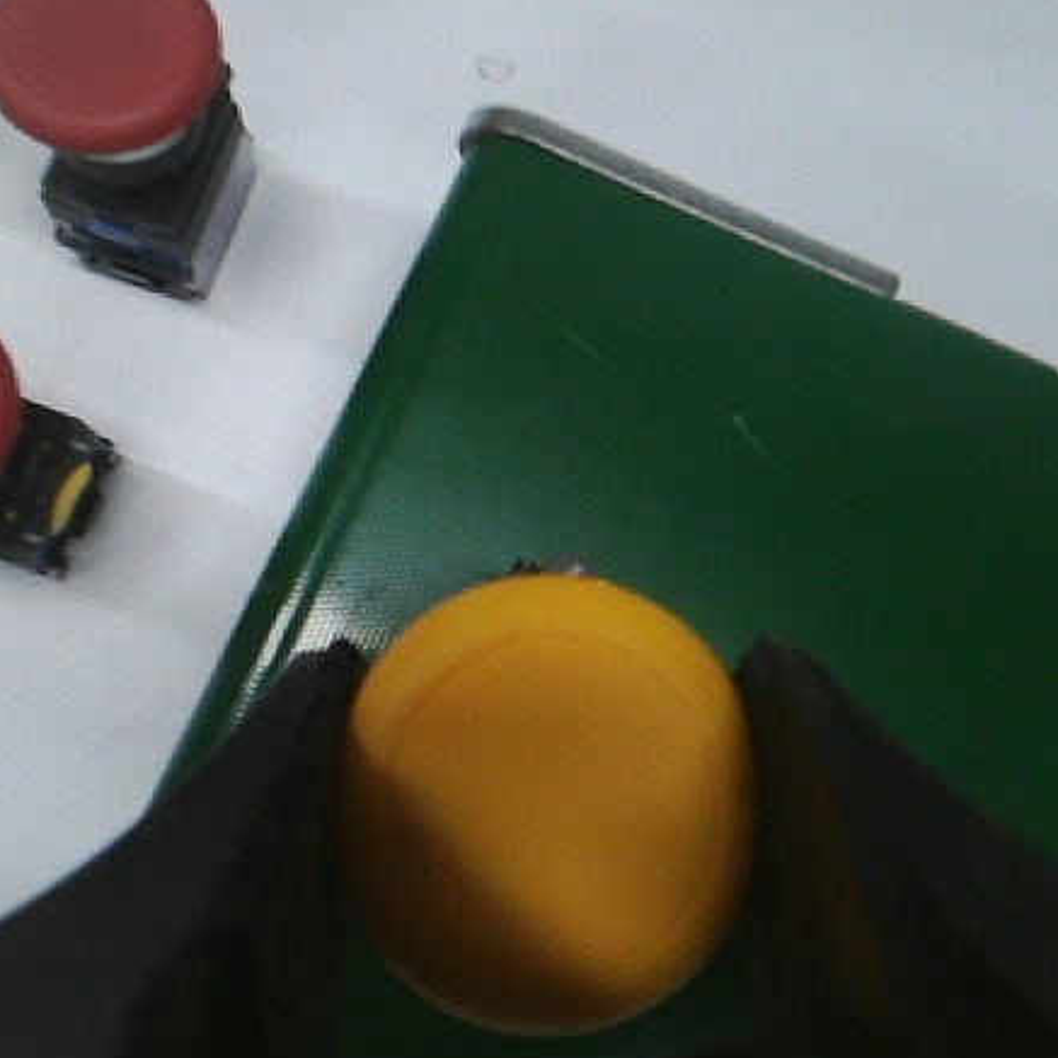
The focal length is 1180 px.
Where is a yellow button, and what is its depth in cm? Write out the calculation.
Pixel: (548, 821)
Edges: (548, 575), (548, 1032)
Size in pixels = 1032 - 575 = 457 px
Physical size ≈ 4.0 cm
Distance = focal length × physical size / size in pixels = 1180 × 4.0 / 457 = 10.3 cm
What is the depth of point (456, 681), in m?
0.108
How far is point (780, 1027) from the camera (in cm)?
10.8
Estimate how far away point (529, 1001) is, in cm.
10.4
